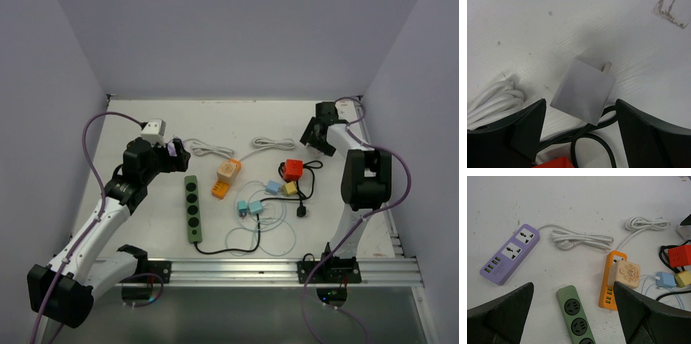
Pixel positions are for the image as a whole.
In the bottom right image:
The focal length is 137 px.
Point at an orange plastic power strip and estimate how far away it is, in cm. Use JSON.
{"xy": [606, 297], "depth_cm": 33.5}
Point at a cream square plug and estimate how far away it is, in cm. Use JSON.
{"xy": [626, 275], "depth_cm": 29.9}
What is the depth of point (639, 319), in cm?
8.7
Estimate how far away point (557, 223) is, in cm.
40.2
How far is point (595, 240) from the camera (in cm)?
38.9
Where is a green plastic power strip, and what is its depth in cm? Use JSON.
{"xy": [576, 317], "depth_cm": 30.3}
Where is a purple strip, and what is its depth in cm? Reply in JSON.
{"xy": [510, 254], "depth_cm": 31.2}
